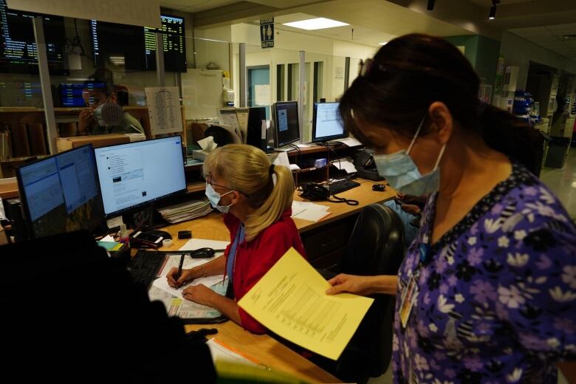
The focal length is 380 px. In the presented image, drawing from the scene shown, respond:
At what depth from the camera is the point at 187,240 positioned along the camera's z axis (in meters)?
2.04

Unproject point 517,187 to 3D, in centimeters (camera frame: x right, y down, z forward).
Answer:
(42, -1, 69)

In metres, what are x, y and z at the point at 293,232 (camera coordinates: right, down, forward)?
(0.02, 0.16, 1.48)

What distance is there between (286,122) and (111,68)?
3426 mm

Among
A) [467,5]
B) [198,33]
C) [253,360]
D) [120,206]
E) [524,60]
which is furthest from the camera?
[524,60]

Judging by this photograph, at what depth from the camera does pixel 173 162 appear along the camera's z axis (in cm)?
218

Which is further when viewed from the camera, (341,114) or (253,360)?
(253,360)

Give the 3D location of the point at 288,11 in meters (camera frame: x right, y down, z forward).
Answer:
(0.00, -2.24, 4.67)

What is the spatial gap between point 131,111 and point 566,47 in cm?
954

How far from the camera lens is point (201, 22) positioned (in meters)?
6.09

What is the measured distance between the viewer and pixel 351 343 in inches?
55.4

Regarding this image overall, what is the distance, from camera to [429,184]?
2.81ft

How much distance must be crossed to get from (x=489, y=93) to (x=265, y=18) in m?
3.79

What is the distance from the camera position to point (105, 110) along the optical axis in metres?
2.35

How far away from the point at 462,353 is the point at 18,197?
76.5 inches

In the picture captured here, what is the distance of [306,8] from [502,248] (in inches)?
168

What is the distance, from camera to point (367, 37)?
318 inches

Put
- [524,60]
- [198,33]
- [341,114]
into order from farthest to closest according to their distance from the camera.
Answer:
[524,60] → [198,33] → [341,114]

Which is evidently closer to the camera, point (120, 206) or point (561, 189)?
point (120, 206)

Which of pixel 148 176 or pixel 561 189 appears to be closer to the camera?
pixel 148 176

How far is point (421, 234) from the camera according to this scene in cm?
93

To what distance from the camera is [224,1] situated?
535 centimetres

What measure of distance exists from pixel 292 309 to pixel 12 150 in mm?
4654
